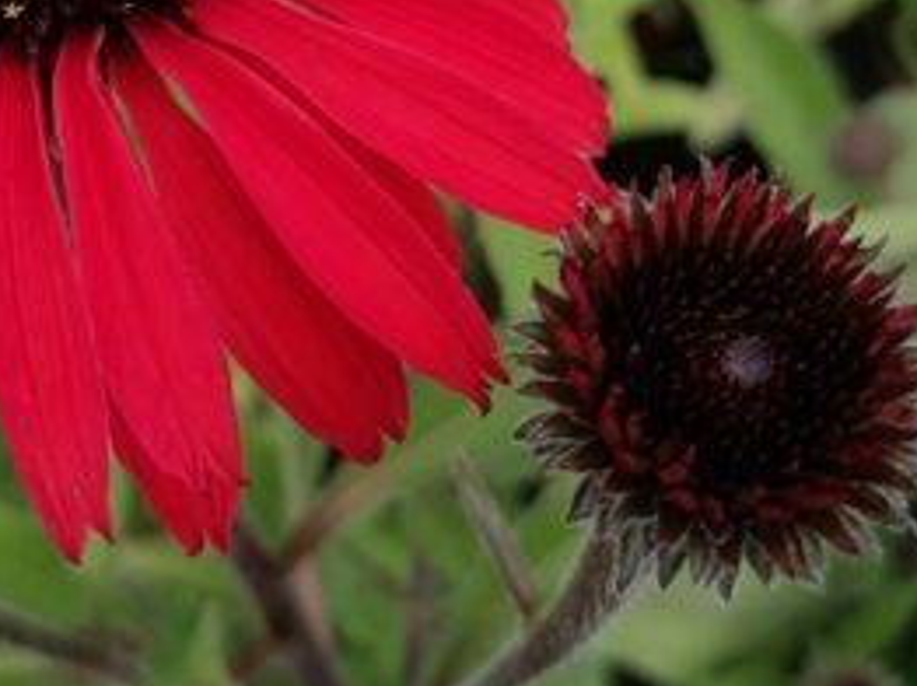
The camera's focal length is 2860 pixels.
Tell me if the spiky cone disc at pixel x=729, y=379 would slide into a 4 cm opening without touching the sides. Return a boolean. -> True
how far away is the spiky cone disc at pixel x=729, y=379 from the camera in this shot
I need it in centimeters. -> Close to 17.6 cm.
